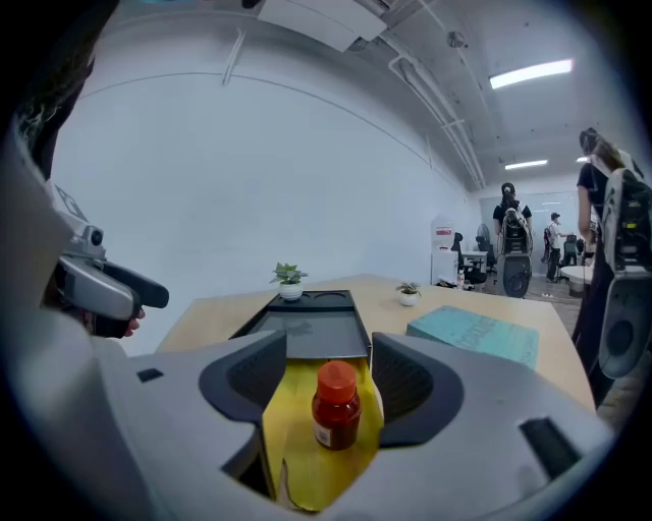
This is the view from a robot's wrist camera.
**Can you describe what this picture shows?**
A wide-angle view from a gripper shows a small bottle between its jaws, with a table holding a dark tray, two small potted plants and a teal box, and people standing in the room behind.

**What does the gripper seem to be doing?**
Picking up or placing a small bottle

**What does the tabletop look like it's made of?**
Light wood or wood laminate

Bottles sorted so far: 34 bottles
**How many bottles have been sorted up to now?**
34 bottles have been sorted so far.

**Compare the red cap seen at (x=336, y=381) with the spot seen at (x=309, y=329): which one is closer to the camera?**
the red cap

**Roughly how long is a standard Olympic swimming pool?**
An Olympic swimming pool is 50 metres long.

